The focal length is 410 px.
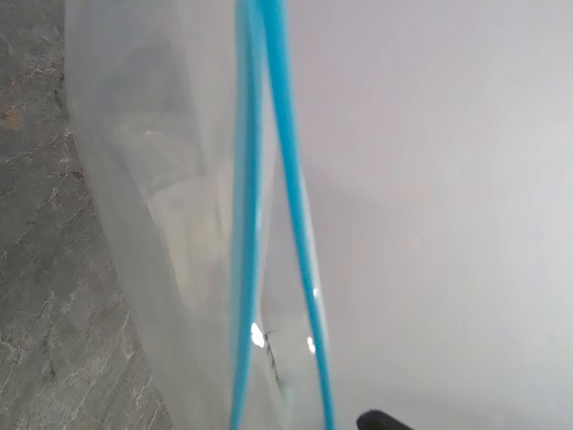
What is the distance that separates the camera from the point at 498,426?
71.1 cm

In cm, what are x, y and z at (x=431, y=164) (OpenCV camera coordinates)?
(19.0, -6.3, 60.1)

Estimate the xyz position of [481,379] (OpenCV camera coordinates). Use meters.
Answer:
(0.296, 0.241, 0.690)

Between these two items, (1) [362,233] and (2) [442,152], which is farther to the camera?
(1) [362,233]

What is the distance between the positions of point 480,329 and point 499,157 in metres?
0.242

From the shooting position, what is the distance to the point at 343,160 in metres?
0.610

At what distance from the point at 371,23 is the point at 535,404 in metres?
0.584

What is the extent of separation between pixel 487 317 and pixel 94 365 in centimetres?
57.1

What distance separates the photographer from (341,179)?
61.8cm

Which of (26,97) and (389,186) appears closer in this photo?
(26,97)

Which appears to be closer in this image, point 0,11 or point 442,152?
point 0,11

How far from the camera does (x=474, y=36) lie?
1.811 feet

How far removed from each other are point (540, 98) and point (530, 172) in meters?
0.087

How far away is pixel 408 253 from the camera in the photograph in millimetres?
641

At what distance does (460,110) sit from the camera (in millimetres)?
578

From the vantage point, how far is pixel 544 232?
61.4 centimetres

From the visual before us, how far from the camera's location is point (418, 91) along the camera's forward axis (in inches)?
22.66

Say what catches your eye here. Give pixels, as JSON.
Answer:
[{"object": "blue zipper", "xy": [246, 189]}]
